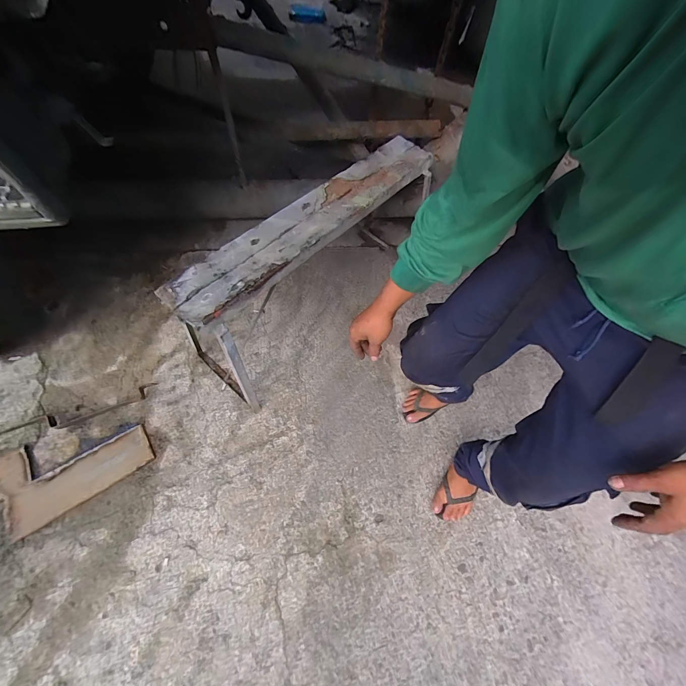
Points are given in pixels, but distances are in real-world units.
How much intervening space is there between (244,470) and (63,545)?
53.6 centimetres

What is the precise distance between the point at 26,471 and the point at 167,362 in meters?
0.519

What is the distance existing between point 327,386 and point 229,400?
0.352 meters

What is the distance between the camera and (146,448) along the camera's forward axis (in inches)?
41.81

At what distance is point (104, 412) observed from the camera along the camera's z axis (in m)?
1.124

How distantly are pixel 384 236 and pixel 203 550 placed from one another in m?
1.490

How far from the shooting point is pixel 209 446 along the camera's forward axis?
106.9 cm

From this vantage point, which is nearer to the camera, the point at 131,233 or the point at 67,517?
the point at 67,517

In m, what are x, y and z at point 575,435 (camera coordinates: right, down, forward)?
(0.355, 0.140, 0.492)

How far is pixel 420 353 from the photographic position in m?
0.664

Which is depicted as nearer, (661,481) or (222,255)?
(661,481)

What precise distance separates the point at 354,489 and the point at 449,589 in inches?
14.23

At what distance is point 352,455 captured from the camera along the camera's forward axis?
3.482ft

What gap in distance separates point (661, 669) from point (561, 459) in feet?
2.950

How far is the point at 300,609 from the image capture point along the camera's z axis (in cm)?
86.4

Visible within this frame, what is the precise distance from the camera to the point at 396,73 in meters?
1.140

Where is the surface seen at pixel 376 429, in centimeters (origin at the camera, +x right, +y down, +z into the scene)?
(11.6, 29.8, 111.1)

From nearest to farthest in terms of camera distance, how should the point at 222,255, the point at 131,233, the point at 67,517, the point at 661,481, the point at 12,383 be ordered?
1. the point at 661,481
2. the point at 222,255
3. the point at 67,517
4. the point at 12,383
5. the point at 131,233

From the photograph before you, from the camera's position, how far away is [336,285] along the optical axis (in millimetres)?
1450

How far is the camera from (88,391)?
3.868 ft

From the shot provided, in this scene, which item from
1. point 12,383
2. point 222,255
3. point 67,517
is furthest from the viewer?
point 12,383

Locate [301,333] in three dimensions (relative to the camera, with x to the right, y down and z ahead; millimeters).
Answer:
(-168, -38, 1301)

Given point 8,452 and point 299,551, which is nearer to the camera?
point 299,551
